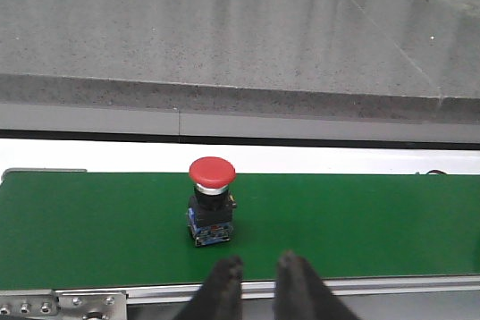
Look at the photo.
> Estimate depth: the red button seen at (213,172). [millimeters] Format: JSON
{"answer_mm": 352}
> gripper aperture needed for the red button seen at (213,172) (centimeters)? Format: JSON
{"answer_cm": 3.7}
